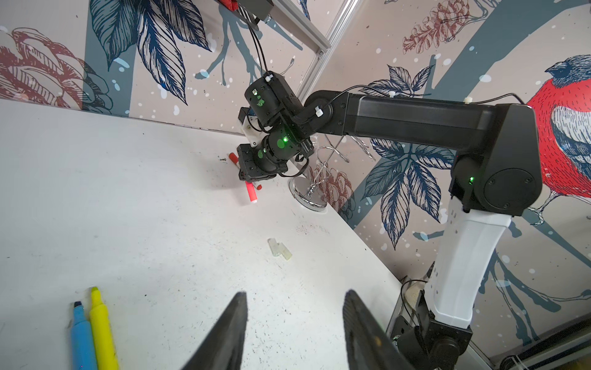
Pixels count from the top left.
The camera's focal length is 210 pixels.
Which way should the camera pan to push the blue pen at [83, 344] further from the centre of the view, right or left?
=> right
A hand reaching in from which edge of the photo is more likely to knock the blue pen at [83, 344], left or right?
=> left
